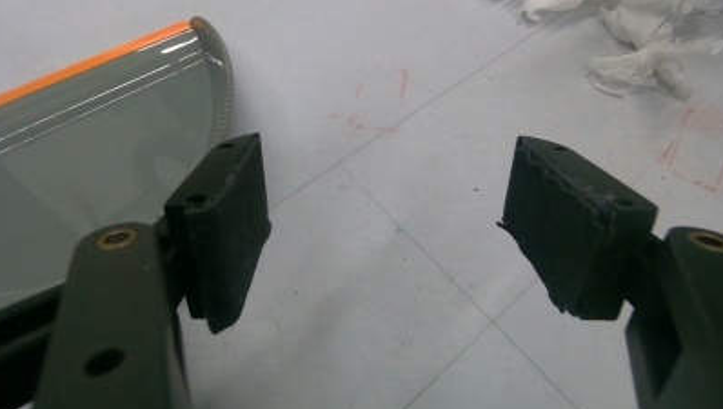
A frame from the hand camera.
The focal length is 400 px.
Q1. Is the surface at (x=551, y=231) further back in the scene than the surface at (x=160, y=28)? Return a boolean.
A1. False

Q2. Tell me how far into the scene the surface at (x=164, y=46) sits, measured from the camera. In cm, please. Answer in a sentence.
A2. From the lens, the surface at (x=164, y=46) is about 21.6 cm away.

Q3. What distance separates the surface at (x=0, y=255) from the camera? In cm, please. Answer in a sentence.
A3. The z-distance from the camera to the surface at (x=0, y=255) is 16.0 cm.

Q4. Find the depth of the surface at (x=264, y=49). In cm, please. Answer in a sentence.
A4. In camera coordinates, the surface at (x=264, y=49) has a depth of 22.2 cm.

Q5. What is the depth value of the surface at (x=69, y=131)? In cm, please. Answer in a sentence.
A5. From where the picture was taken, the surface at (x=69, y=131) is about 19.2 cm away.

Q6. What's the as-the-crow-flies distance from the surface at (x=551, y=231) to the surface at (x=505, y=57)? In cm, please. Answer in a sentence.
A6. The straight-line distance between the surface at (x=551, y=231) and the surface at (x=505, y=57) is 15.4 cm.

